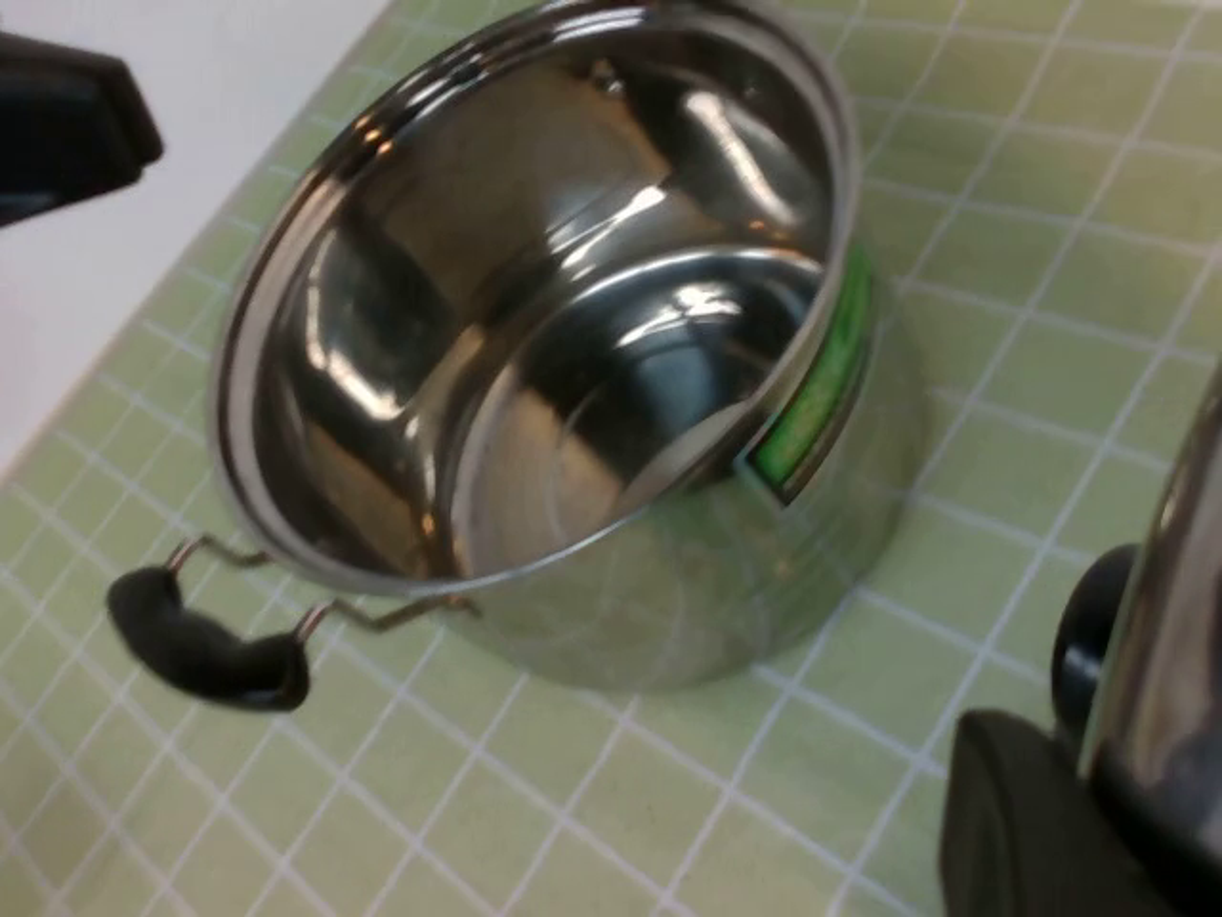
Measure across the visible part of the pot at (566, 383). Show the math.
Physical size ≈ 23.4 cm
Opposite edges: (215, 365), (900, 329)
Apparent size = √((900 − 215)² + (365 − 329)²) = 686 px
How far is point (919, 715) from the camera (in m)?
0.366
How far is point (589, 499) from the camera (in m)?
0.459
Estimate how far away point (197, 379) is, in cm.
61.1
